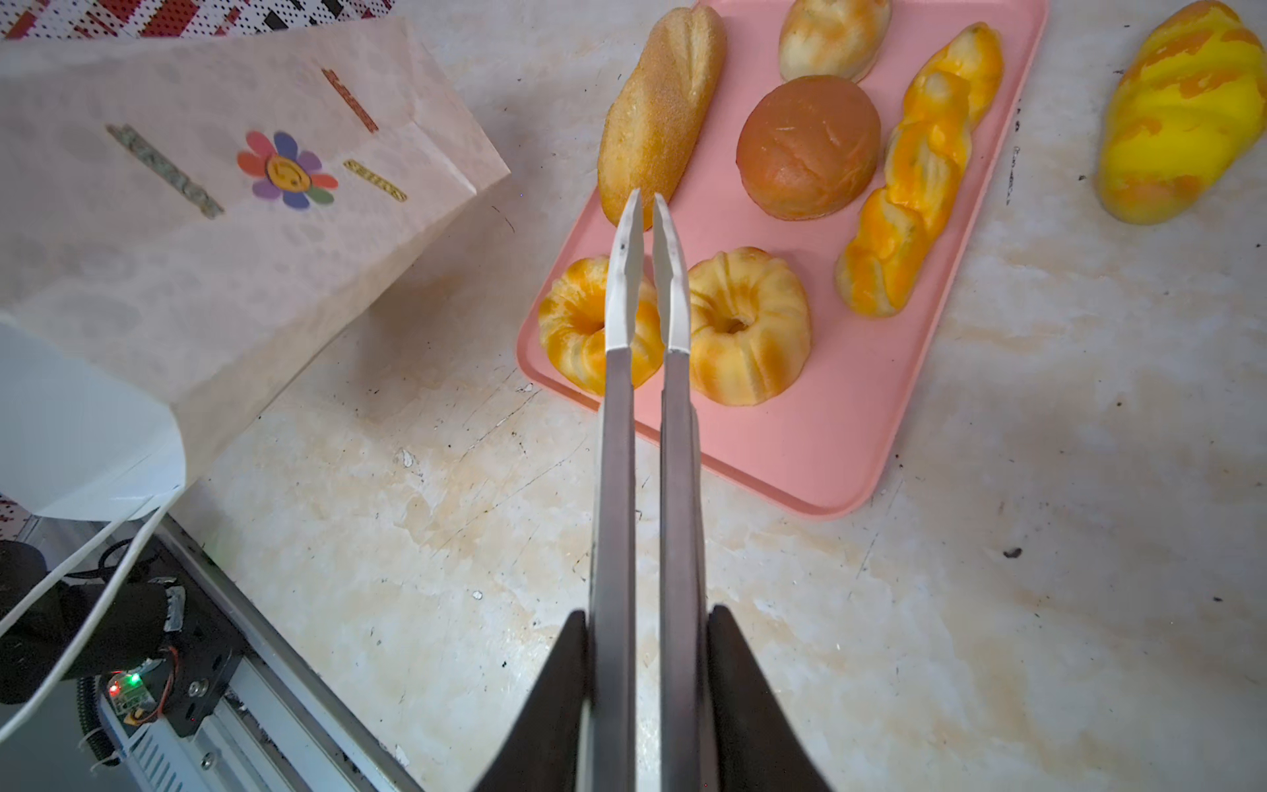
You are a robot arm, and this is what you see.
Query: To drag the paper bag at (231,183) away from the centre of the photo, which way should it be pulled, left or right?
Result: left
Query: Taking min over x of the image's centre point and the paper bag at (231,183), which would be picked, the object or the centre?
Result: the object
